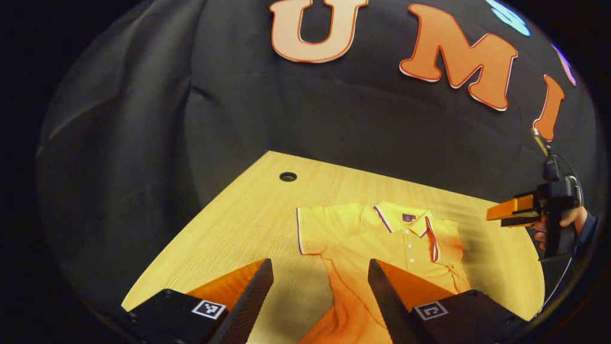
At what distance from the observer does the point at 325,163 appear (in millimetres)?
708

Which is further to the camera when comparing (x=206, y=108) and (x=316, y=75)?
(x=206, y=108)

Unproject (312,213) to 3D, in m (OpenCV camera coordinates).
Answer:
(0.017, 0.116, 0.459)

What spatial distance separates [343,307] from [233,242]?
0.855ft

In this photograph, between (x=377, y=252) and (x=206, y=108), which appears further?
(x=206, y=108)

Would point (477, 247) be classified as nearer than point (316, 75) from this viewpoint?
Yes

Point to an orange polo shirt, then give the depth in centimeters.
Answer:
[350, 243], 36.7 centimeters

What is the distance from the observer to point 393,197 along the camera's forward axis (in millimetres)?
543

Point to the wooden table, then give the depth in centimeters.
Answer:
(249, 213), 44.3 centimeters

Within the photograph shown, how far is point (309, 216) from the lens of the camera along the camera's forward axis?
0.448m

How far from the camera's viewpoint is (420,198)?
0.541 metres

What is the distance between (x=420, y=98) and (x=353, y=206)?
1.343 ft

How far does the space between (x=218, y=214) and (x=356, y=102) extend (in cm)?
52.6

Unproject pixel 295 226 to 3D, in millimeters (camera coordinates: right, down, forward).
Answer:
(-24, 139, 418)

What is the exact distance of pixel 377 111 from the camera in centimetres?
53.0

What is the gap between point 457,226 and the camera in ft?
1.250

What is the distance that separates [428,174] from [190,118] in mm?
897

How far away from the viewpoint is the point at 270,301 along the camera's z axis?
0.249 meters

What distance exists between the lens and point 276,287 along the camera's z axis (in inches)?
10.90
